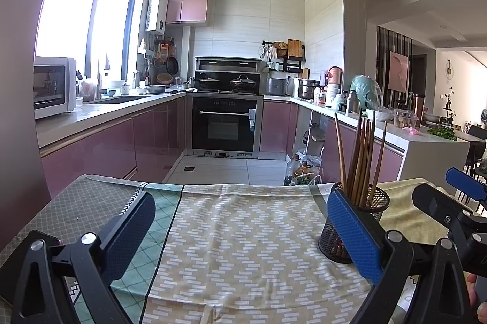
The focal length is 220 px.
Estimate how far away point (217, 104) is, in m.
2.49
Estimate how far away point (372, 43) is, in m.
2.87
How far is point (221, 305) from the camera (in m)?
0.18
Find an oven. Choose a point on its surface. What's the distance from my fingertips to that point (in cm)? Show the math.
Where the fingertips would meet: pixel (240, 187), depth ≈ 13.1 cm
Oven: pixel (225, 122), depth ≈ 254.8 cm
Ahead = object depth - fingertip depth = 254.8 - 13.1 = 241.7 cm
Right of the fingertips ≈ -19.3 cm
Down from the fingertips ≈ -15.0 cm
Total distance = √(ahead² + right² + down²) = √(241.7² + (-19.3)² + (-15.0)²) = 242.9 cm
